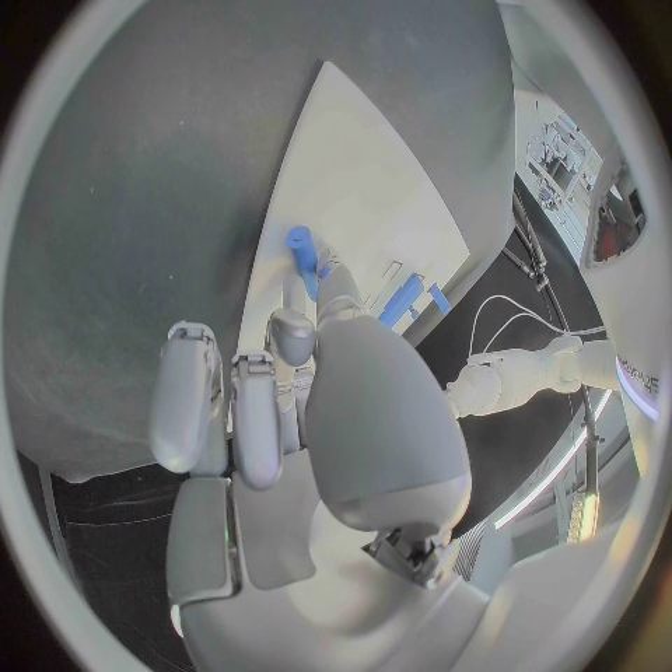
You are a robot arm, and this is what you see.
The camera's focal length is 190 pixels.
Comparing how far pixel (429, 221) and pixel (315, 174) are from the camera, the farther is pixel (429, 221).
Measured from the camera, pixel (184, 293) is 92 millimeters away.
The distance between the lens and pixel (224, 191) is 70 millimeters.
From the camera's viewpoint, the closer of pixel (227, 315) and pixel (247, 206) is pixel (247, 206).
The camera sees pixel (244, 154) at a depth of 64 millimeters.
